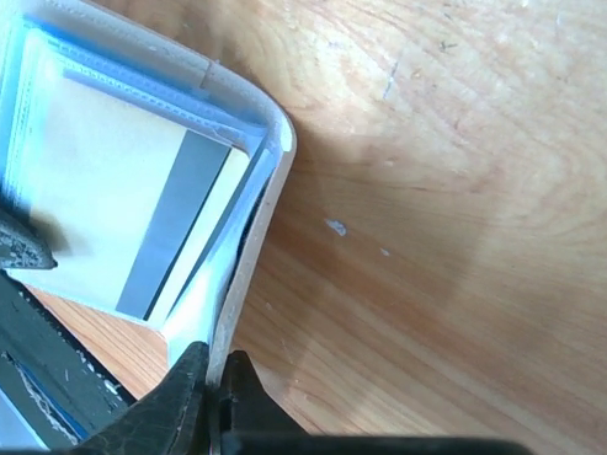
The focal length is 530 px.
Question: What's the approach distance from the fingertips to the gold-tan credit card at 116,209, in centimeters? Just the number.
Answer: 4.3

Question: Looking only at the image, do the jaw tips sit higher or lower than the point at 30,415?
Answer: higher

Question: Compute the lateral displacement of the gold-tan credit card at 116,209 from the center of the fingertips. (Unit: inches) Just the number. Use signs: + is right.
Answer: -1.3

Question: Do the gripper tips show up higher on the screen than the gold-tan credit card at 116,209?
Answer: no

